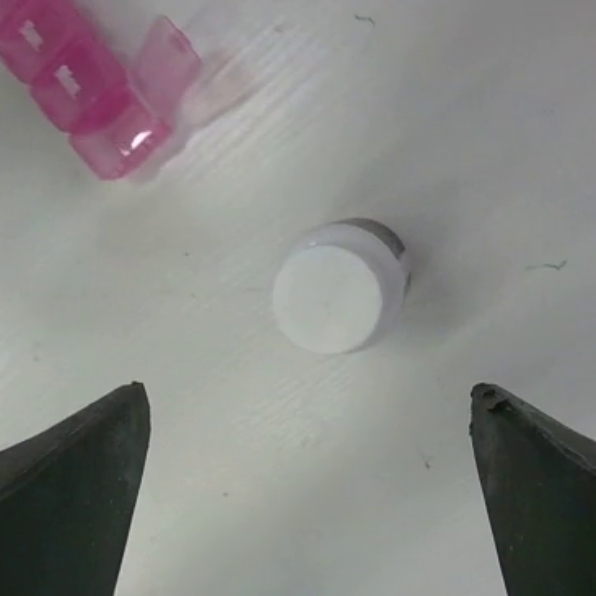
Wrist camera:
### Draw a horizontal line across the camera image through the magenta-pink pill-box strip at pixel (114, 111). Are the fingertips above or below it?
Below

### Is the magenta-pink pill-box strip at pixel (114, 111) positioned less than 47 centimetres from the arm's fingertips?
Yes

